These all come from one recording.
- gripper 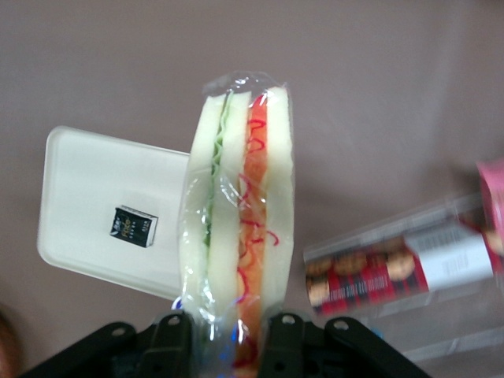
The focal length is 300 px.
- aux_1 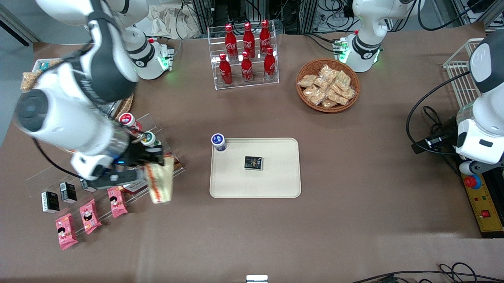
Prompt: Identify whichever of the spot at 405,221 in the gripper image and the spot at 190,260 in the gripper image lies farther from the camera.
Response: the spot at 405,221 in the gripper image

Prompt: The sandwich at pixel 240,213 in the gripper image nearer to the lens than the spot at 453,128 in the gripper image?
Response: yes

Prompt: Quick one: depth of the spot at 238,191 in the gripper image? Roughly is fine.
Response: approximately 15 centimeters

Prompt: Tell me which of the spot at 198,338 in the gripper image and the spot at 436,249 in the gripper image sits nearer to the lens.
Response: the spot at 198,338 in the gripper image

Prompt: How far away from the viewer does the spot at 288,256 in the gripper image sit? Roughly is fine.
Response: approximately 14 centimeters

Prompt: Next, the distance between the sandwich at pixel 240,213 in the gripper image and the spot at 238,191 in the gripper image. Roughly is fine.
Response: approximately 1 centimeter

